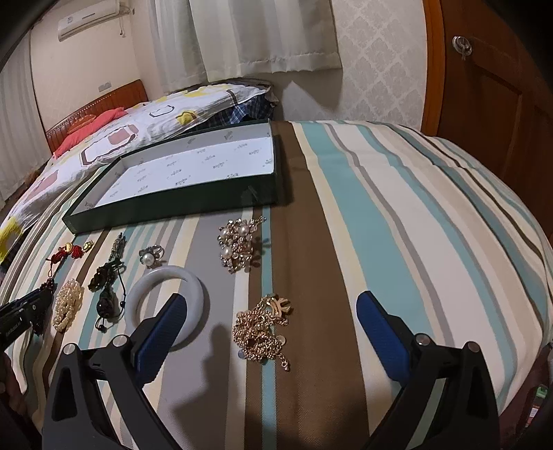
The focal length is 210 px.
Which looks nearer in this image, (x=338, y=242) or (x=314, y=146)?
(x=338, y=242)

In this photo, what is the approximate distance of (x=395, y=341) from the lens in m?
0.07

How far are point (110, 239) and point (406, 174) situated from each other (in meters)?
0.39

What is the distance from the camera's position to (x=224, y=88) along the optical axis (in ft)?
2.77

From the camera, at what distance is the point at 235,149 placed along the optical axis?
1.066 ft

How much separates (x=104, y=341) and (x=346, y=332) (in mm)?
184

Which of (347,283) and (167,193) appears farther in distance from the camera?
(167,193)

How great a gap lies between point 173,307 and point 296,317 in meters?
0.07

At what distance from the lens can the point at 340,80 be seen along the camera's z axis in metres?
0.64

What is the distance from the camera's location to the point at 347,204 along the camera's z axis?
0.20m

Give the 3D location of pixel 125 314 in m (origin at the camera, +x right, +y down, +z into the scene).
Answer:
(-0.116, 0.062, 0.132)

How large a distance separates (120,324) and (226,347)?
95 millimetres

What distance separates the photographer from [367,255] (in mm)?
153

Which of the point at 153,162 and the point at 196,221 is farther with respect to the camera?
the point at 153,162

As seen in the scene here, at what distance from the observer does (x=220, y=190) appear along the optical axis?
19.6 cm

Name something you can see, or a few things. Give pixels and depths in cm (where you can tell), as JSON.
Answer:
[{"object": "bangle", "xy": [166, 294]}, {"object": "wooden door", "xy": [490, 87]}, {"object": "pearl brooch", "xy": [240, 244], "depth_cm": 16.1}, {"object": "pearl ring", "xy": [149, 257]}, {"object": "gold chain brooch", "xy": [264, 327]}]

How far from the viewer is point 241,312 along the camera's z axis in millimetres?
133

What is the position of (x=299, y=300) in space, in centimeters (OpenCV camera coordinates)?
(1.9, 4.2, 13.4)
